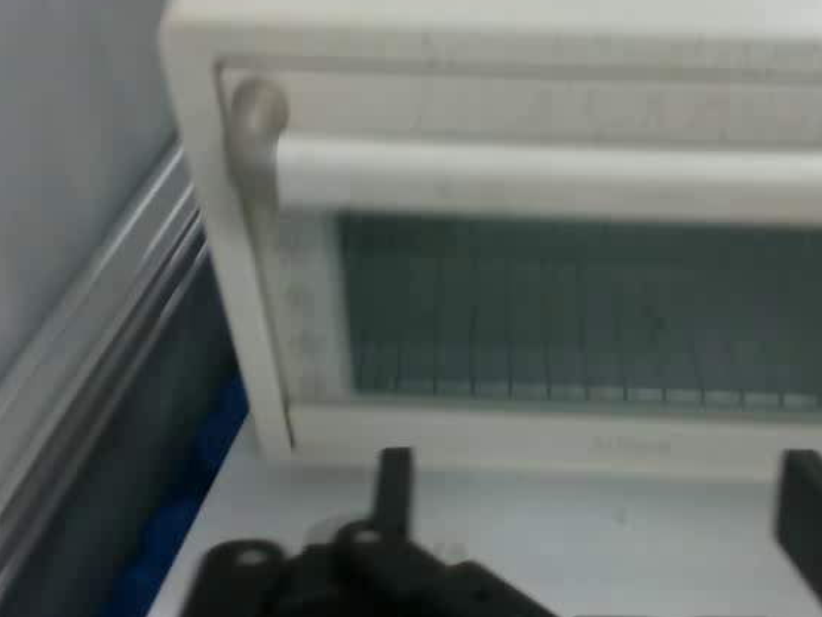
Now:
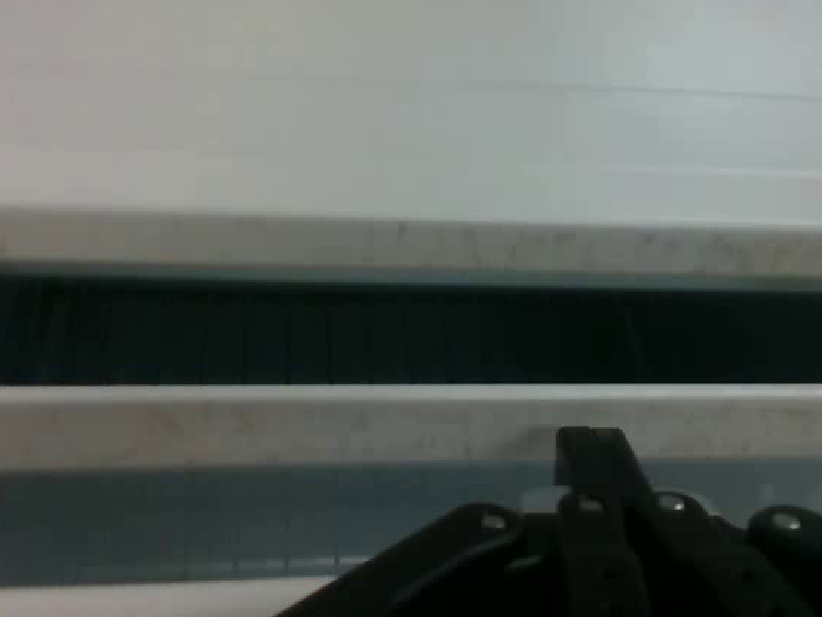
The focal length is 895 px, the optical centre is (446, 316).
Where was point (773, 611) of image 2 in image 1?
on the gripper
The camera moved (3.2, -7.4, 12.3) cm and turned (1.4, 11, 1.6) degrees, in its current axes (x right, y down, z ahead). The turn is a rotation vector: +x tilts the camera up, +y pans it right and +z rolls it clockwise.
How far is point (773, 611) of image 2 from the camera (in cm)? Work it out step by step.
In image 1: it moves with the camera, so can't triangulate
Estimated depth ≈ 10.7 cm
